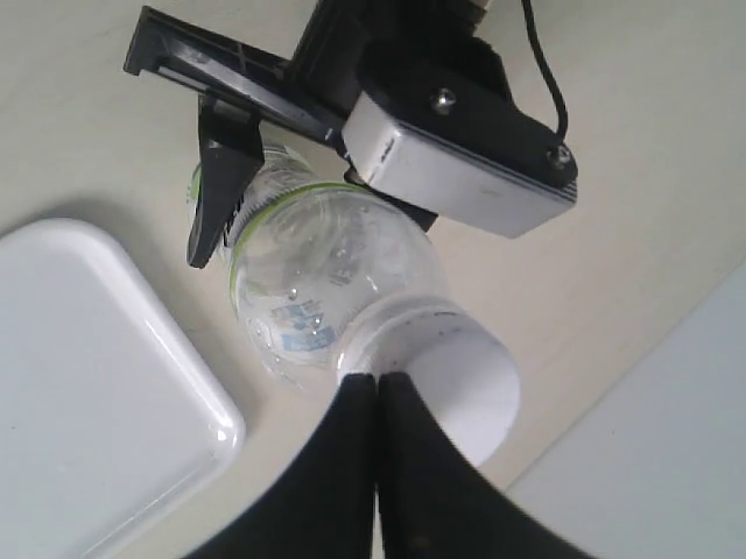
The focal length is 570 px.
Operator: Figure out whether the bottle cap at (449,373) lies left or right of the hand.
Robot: Right.
